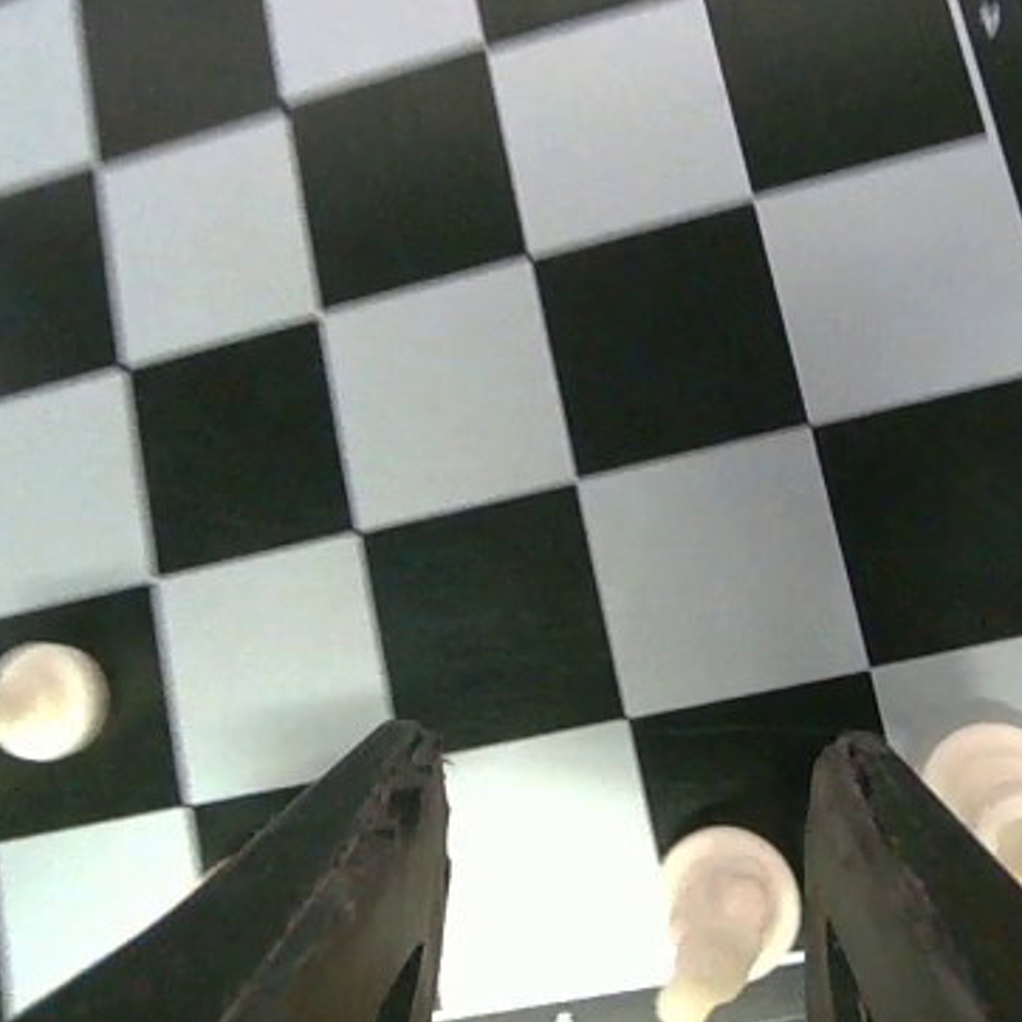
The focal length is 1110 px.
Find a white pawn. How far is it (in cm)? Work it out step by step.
Location: (43, 701)
Edge pixels: (5, 656), (5, 749)
Size in pixels = 749 - 656 = 93 px
Physical size ~ 1.2 cm
Depth = focal length * physical size / size in pixels = 1110 * 1.2 / 93 = 14.3 cm
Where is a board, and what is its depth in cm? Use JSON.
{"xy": [464, 232], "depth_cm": 15.6}
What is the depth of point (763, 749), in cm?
13.9
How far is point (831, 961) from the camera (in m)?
0.085
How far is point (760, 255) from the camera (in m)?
0.148
